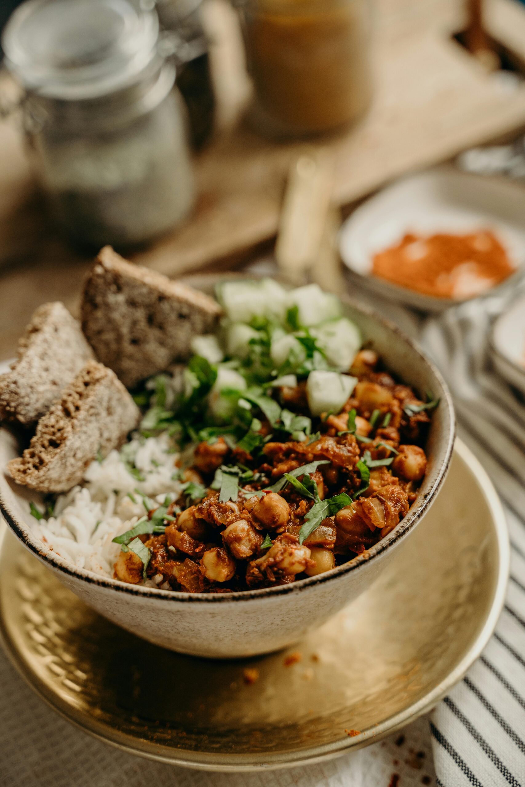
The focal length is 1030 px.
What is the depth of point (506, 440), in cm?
43.7
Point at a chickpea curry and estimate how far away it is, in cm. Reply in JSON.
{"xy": [276, 457], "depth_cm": 35.1}
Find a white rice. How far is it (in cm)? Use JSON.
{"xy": [109, 504], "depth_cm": 36.1}
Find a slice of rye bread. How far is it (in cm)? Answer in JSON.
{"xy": [140, 317], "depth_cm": 39.0}
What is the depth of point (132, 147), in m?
0.498
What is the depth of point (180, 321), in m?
0.392
